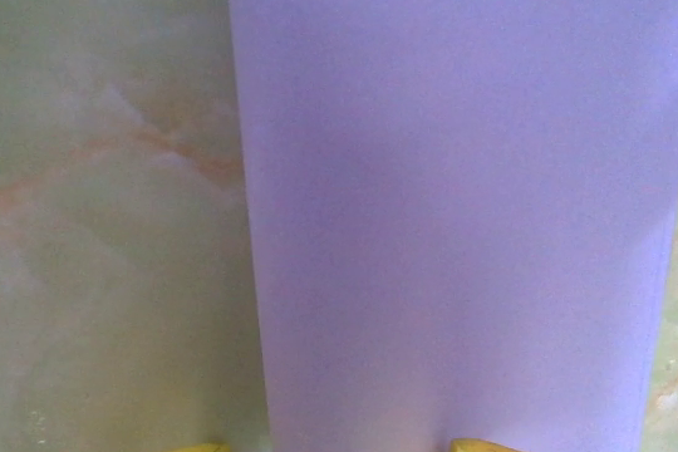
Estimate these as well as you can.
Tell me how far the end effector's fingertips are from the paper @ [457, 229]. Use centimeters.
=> 4 centimeters
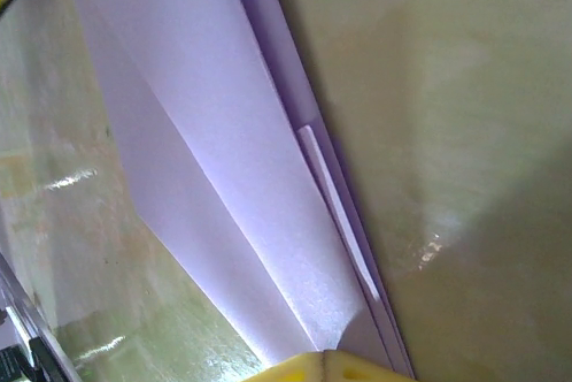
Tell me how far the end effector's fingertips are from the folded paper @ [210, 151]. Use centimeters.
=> 6 centimeters
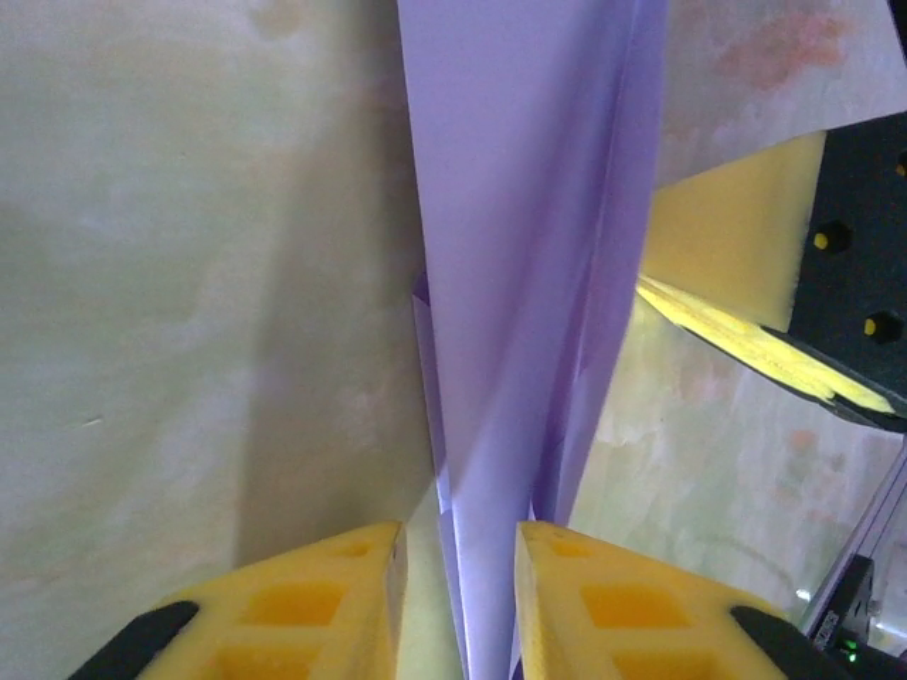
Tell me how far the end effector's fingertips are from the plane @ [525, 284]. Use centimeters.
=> 4 centimeters
